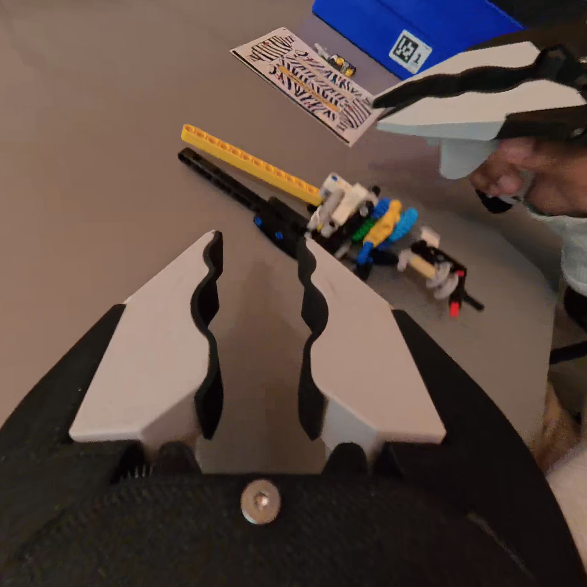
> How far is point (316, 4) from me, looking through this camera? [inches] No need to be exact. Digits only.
16
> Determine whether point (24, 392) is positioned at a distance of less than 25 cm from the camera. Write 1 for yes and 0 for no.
1
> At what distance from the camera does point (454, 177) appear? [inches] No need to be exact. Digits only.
9
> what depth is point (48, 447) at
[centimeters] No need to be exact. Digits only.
6
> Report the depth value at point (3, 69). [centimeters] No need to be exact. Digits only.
19
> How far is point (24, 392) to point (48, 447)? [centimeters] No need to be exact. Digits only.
10
